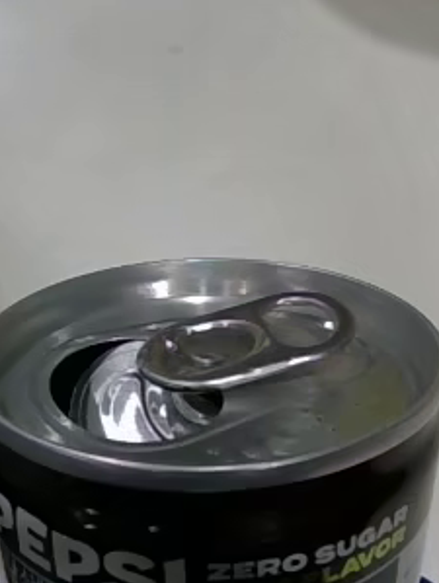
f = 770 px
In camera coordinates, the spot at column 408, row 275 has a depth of 303 mm.
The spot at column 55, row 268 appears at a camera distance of 339 mm.
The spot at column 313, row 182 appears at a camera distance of 337 mm.
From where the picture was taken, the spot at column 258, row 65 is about 382 mm away.
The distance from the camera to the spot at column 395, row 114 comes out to 348 mm.
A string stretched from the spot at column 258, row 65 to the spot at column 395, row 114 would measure 75 mm.
